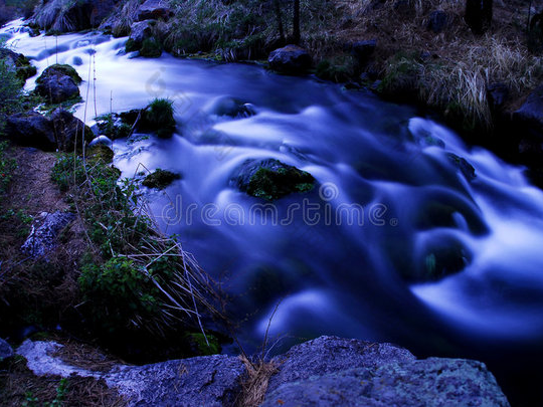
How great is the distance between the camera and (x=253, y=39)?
10.3 metres

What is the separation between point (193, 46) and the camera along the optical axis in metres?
11.2

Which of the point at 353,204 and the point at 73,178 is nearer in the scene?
the point at 73,178

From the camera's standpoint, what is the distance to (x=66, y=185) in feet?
14.7

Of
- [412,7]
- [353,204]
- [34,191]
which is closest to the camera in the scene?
[34,191]

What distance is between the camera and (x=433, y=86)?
7.43m

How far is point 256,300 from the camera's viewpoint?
381cm

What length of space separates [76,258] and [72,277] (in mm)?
184

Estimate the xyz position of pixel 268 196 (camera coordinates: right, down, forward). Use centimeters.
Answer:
(-3, -9, 519)

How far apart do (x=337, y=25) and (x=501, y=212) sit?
23.1 feet

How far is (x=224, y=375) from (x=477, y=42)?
883 centimetres

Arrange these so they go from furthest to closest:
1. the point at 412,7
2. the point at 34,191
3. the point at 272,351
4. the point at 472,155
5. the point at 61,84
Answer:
the point at 412,7, the point at 61,84, the point at 472,155, the point at 34,191, the point at 272,351

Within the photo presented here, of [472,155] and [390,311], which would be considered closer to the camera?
[390,311]

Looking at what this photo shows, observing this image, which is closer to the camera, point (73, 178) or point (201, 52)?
point (73, 178)

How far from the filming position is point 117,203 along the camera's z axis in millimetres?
4013

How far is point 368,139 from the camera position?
22.4 feet

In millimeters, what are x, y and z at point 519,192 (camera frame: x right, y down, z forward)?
(3708, -165, 5665)

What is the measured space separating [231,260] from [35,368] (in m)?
2.21

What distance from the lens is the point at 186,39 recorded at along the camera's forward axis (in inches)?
444

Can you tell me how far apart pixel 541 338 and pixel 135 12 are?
14.4m

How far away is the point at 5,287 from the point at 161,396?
174 centimetres

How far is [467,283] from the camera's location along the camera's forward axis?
4.12 meters

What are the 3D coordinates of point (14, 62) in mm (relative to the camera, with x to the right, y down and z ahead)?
(-6266, -3434, 9503)
